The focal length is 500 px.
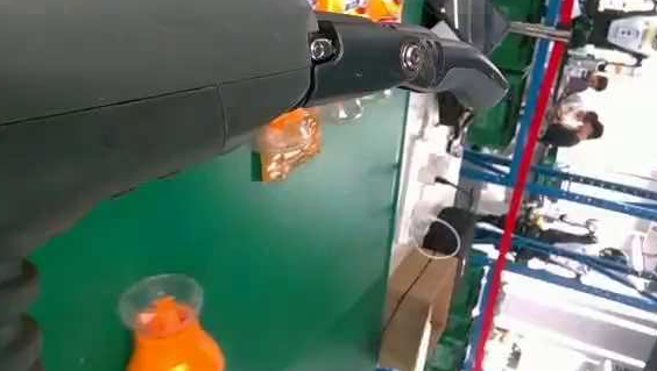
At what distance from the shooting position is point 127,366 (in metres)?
0.421

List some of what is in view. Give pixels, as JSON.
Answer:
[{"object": "red post", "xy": [515, 205]}]

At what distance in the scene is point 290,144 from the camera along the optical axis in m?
0.570

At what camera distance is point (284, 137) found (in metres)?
0.556

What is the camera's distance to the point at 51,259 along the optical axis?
1.125 feet
